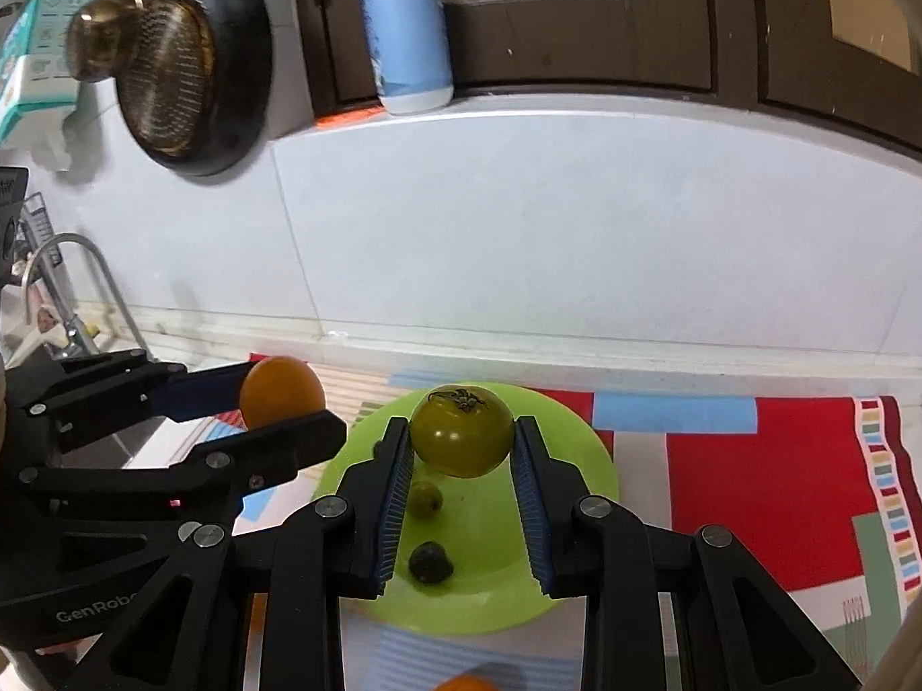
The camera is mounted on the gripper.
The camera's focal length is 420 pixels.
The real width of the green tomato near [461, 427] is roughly 2.8 cm.
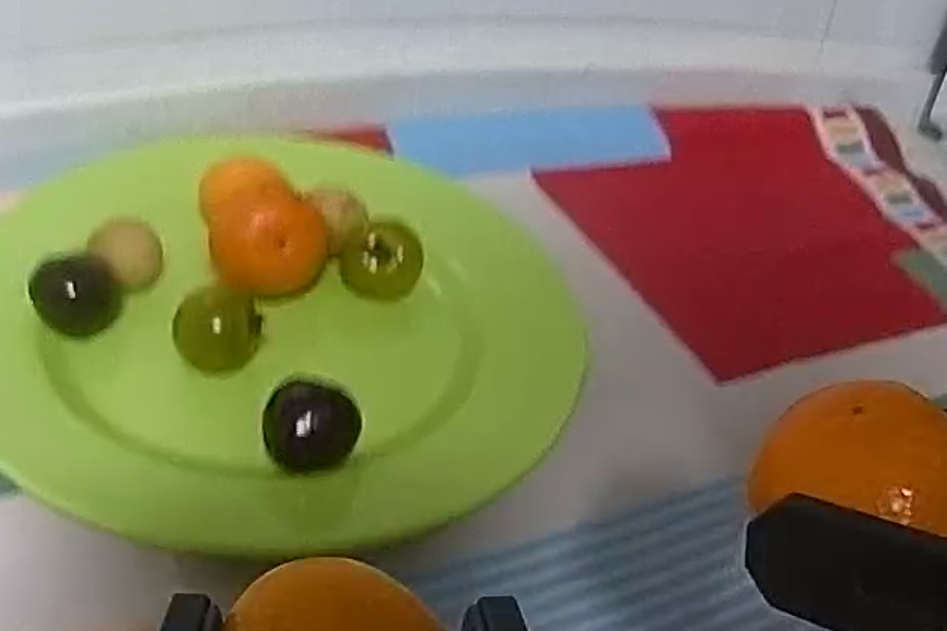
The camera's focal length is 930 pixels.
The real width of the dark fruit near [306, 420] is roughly 2.7 cm.
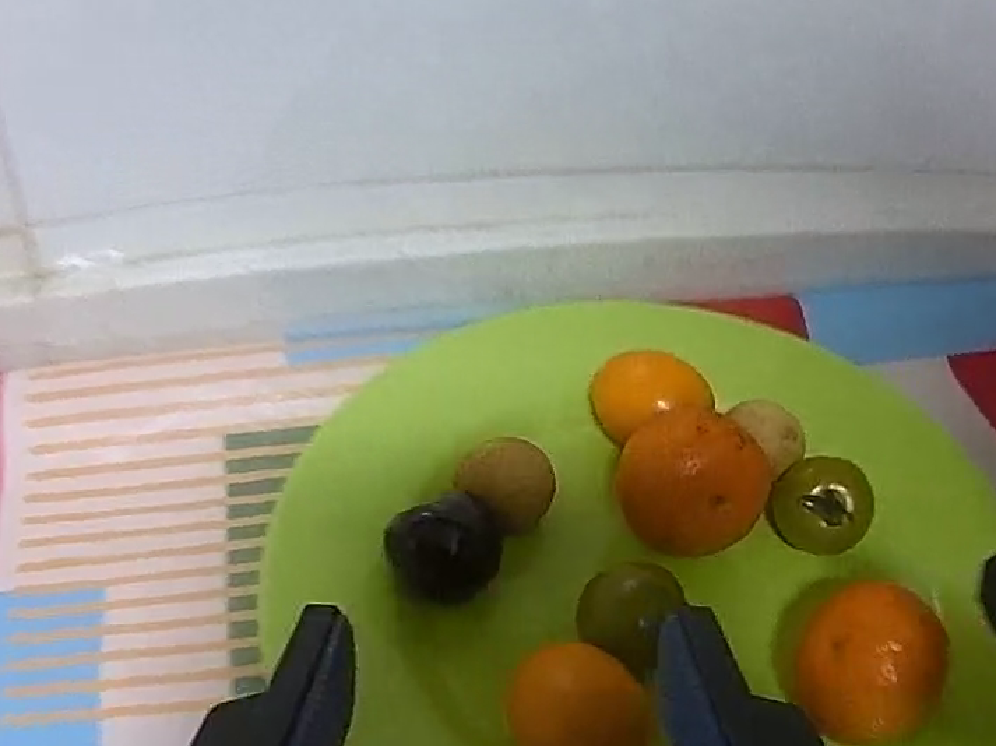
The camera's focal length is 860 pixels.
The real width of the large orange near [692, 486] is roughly 4.0 cm.
